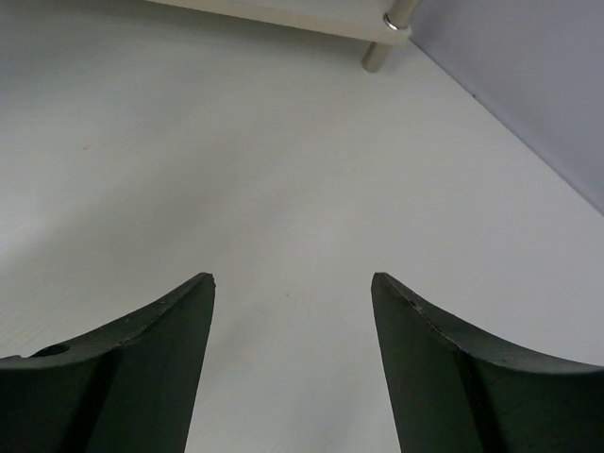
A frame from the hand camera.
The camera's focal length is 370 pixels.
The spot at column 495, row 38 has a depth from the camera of 18.5 inches.
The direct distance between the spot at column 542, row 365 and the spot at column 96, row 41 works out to 17.5 inches.
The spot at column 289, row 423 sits 11.1 inches from the camera.
